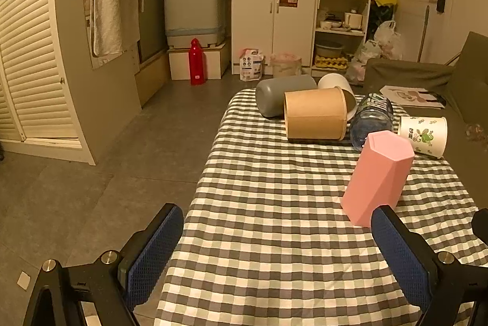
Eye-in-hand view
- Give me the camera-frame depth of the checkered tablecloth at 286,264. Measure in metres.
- The camera is 0.209 m from the checkered tablecloth at 286,264.
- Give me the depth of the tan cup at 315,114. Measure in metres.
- The camera is 0.347 m from the tan cup at 315,114.
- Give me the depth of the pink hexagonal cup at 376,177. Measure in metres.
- The camera is 0.218 m from the pink hexagonal cup at 376,177.
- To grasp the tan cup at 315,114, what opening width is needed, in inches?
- Around 3.6 in, I'd say.
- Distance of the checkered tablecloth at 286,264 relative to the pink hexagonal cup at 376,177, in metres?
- I'd say 0.120 m.
